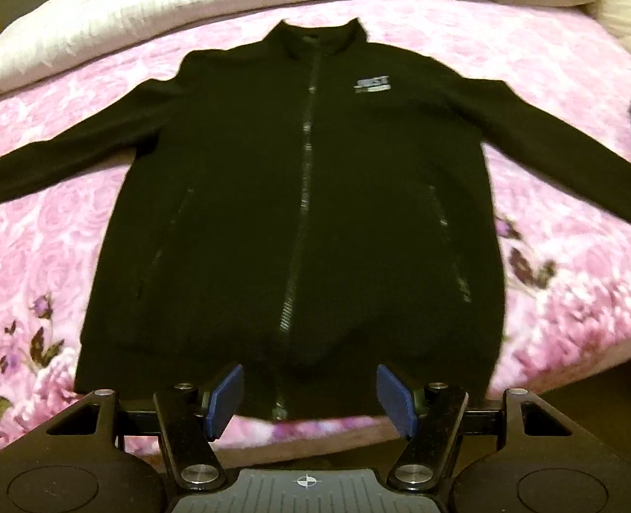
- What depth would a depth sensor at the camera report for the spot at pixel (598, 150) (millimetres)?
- The spot at pixel (598, 150) sits about 438 millimeters away.
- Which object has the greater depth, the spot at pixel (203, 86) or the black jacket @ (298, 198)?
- The spot at pixel (203, 86) is the more distant one.
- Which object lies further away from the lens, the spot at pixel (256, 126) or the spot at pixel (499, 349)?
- The spot at pixel (256, 126) is the more distant one.
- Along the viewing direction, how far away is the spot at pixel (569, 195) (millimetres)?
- It's about 412 millimeters away.
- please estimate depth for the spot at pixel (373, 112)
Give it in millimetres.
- Its depth is about 478 millimeters.
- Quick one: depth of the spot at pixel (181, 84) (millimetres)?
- About 548 millimeters.
